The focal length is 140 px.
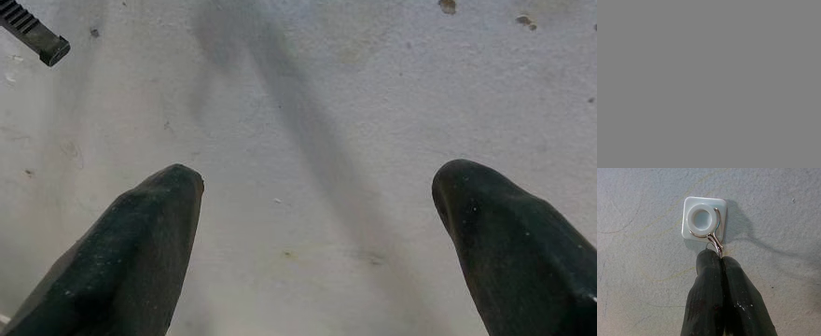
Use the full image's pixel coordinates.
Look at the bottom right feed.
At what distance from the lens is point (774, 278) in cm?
14.1

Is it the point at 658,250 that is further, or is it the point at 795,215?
the point at 658,250

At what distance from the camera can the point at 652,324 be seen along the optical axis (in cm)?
18.2

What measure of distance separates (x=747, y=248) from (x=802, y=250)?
0.050 m

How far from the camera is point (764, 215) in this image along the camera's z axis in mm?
132

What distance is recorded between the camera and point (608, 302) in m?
0.192

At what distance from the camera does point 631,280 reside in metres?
0.177

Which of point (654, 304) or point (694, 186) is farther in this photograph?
point (654, 304)

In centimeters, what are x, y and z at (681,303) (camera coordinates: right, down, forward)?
(-3.4, 6.2, 16.7)

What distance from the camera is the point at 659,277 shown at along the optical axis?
0.550 feet

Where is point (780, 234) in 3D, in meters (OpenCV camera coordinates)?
(0.065, -0.016, 0.132)

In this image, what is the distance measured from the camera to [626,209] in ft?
0.533

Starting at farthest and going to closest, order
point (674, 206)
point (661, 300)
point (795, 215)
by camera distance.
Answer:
point (661, 300) → point (674, 206) → point (795, 215)

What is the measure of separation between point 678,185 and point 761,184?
0.081 meters

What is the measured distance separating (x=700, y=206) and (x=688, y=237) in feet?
0.111

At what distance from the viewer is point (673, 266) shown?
0.161 meters

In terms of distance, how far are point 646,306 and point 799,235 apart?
190 millimetres

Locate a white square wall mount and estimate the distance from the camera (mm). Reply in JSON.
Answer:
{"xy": [703, 221], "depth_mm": 139}
